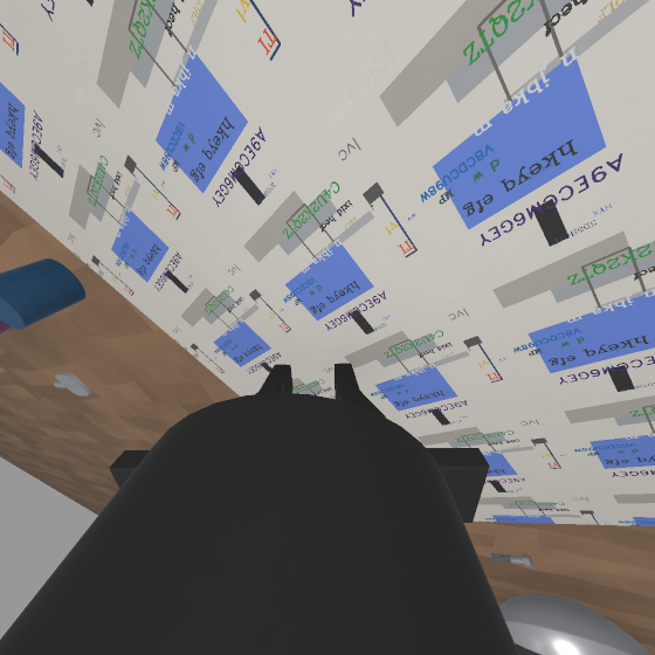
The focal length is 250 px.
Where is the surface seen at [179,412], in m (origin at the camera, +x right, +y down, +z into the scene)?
(-0.113, 0.065, 0.195)

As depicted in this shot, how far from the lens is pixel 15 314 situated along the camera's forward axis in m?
0.116

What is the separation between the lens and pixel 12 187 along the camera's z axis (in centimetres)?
11.0

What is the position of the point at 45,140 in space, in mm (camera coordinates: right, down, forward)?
(-102, -67, 92)

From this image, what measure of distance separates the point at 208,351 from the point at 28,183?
0.099m

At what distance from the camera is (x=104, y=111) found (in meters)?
0.080

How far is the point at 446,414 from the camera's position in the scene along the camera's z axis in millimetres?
113

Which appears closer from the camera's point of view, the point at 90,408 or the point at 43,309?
the point at 43,309

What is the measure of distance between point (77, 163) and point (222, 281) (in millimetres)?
64

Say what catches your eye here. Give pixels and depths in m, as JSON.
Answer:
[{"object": "cylinder", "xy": [36, 292], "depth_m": 0.120}, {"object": "key", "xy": [71, 384], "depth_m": 0.218}, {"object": "bowl", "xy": [565, 621], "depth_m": 0.166}, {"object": "bolt", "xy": [514, 558], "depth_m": 0.168}]

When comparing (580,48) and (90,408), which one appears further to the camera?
(90,408)

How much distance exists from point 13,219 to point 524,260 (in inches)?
8.40

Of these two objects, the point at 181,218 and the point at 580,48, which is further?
the point at 181,218

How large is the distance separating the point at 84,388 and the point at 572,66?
0.323 metres

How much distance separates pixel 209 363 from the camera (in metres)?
0.144

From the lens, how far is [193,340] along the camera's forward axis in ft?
0.446

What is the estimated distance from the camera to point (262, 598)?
0.85 inches

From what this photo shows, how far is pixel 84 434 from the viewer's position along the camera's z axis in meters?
0.314
